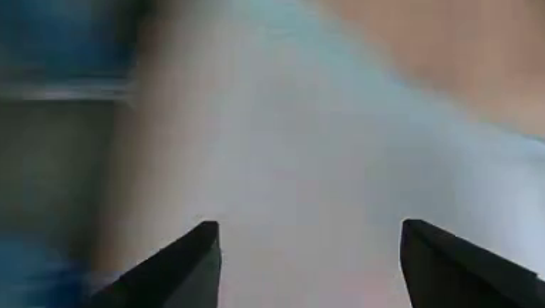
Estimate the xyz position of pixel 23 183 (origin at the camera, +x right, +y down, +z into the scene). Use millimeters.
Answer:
(-98, 12, 181)

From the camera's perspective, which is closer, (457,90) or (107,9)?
(107,9)

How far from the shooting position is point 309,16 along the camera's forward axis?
9.71 inches

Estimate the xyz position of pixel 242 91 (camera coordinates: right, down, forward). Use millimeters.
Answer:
(-14, -30, 224)

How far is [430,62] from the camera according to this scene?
0.276 m

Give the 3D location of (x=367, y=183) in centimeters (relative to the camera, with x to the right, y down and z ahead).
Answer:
(5.1, 1.6, 24.5)

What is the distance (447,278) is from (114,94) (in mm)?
161

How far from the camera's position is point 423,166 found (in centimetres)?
26.2

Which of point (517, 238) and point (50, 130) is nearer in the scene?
point (50, 130)

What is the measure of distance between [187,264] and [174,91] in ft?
0.467

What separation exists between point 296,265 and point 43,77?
140 mm

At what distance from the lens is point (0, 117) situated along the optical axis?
181 millimetres

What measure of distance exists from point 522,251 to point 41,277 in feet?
0.876

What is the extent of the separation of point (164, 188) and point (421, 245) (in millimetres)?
134

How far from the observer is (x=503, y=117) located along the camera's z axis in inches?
11.55

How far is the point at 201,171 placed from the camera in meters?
0.210

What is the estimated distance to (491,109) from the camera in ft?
0.953

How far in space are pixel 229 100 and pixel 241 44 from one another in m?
0.029

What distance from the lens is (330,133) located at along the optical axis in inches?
9.48

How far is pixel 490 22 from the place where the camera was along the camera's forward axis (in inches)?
11.94
